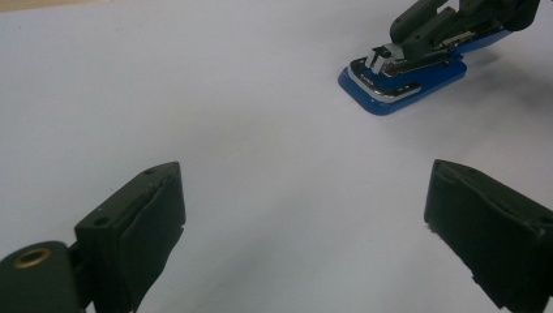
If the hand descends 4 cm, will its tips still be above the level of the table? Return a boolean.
True
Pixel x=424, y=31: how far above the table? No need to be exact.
5 cm
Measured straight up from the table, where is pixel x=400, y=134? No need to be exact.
0 cm
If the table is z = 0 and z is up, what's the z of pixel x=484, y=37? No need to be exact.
3 cm
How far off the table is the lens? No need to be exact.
15 cm
